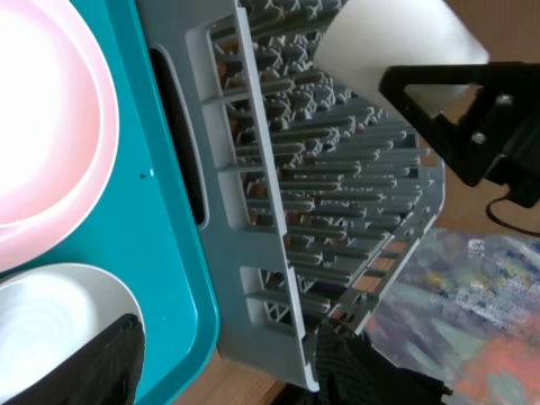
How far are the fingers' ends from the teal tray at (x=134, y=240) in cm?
21.4
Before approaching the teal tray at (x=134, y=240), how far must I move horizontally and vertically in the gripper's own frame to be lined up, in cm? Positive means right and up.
(-7.8, -8.4)
